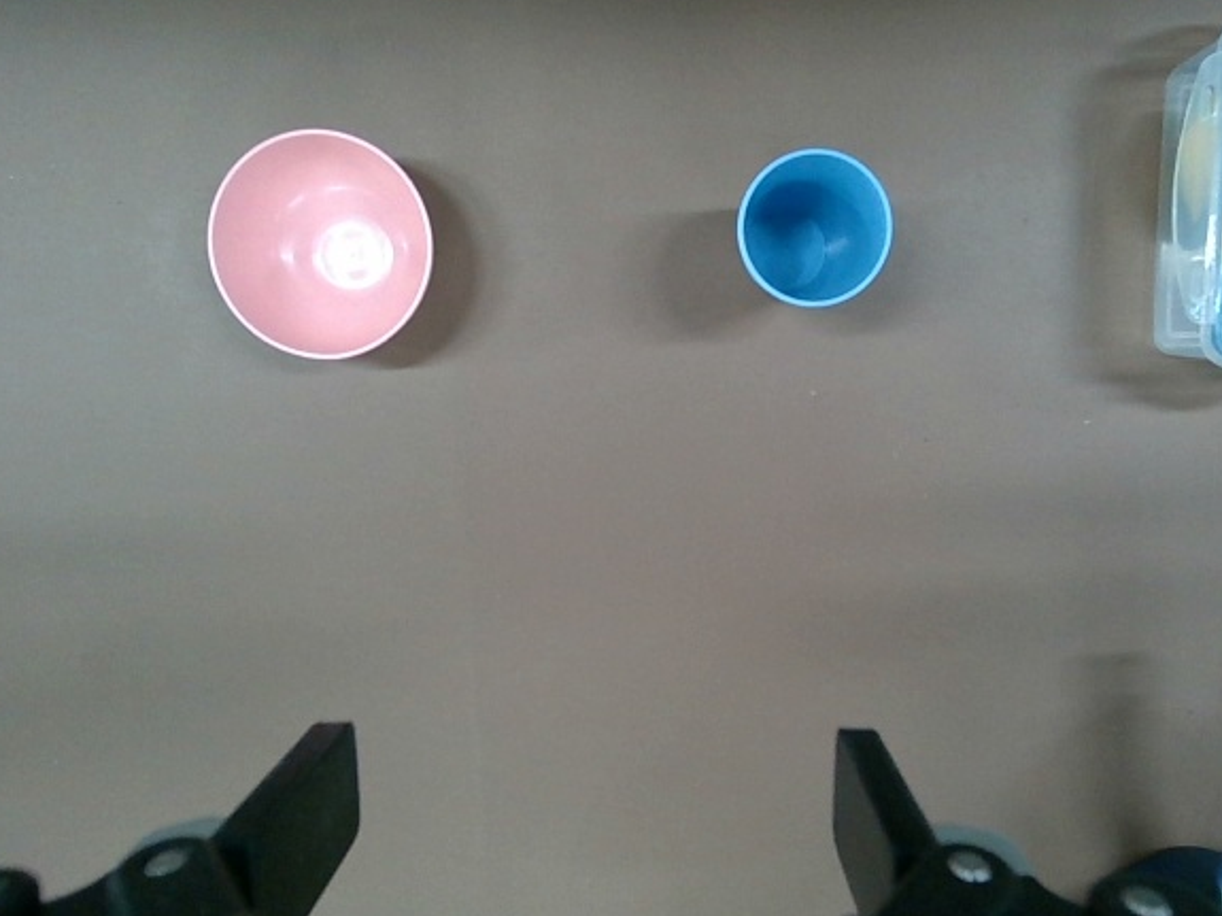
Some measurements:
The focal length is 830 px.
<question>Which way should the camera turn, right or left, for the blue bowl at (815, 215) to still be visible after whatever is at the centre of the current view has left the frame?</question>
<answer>right</answer>
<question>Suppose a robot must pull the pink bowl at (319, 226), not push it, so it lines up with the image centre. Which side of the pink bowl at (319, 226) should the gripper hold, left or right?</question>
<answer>right</answer>
